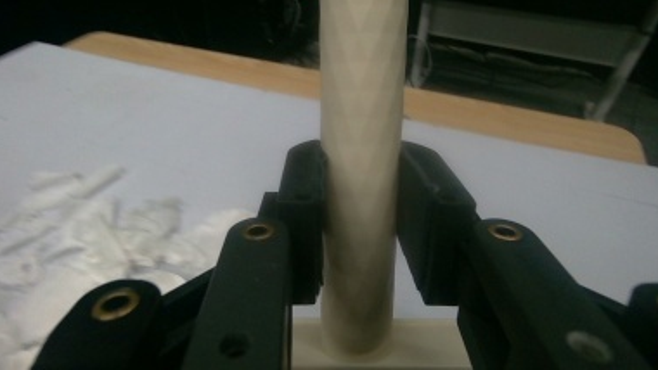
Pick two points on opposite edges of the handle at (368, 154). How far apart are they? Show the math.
Real size ≈ 1.8 cm
Opposite edges: (326, 154), (397, 154)
Size in the image = 397 - 326 = 71 px
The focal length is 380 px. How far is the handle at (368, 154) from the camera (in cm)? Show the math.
Distance from the camera = focal length * real size / size in the image = 380 * 1.8 / 71 = 9.6 cm
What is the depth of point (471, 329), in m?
0.075
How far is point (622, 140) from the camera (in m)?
0.388
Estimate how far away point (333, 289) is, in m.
0.105
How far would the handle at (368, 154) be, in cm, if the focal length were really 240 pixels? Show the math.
Distance from the camera = focal length * real size / size in the image = 240 * 1.8 / 71 = 6.1 cm
